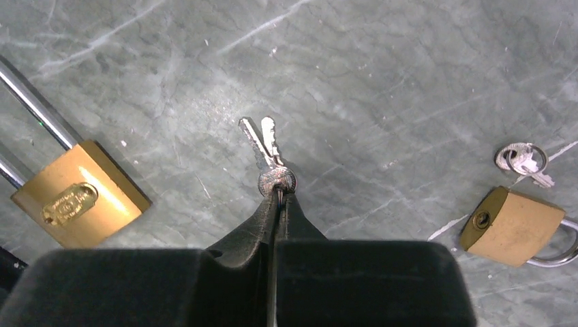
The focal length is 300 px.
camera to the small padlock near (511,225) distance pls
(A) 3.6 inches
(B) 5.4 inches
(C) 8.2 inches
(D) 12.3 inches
(B)
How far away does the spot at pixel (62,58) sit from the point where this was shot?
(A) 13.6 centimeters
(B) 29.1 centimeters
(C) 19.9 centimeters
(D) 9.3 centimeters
(A)
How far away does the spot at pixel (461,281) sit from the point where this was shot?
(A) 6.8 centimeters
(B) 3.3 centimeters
(B)
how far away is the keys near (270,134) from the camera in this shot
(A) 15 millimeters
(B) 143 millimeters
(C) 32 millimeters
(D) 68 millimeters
(B)
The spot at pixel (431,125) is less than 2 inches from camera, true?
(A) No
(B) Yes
(A)
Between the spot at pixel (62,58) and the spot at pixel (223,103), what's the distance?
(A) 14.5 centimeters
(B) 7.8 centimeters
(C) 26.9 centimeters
(B)
